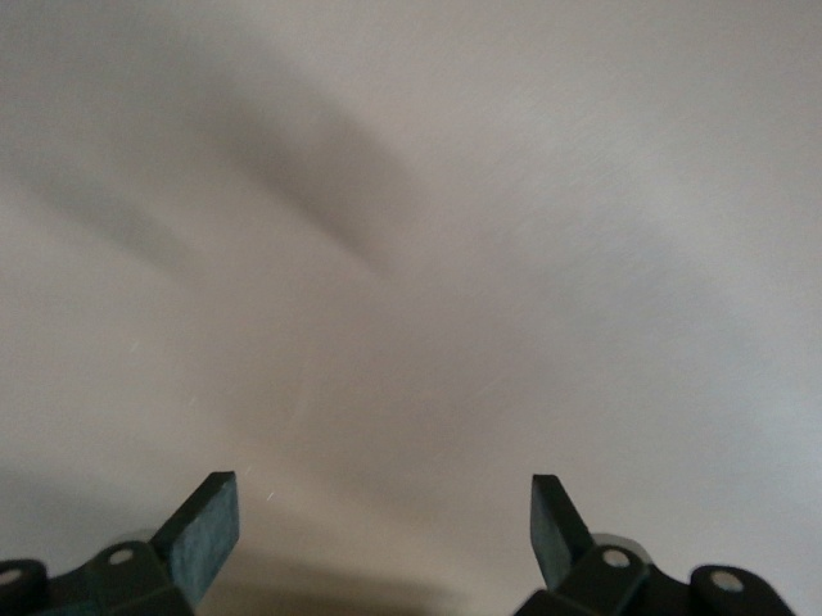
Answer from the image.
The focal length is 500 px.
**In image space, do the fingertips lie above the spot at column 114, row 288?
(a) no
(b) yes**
(a) no

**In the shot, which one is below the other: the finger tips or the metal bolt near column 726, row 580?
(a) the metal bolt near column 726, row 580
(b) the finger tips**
(a) the metal bolt near column 726, row 580

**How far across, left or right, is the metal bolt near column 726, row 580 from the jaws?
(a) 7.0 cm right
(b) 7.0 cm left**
(a) 7.0 cm right

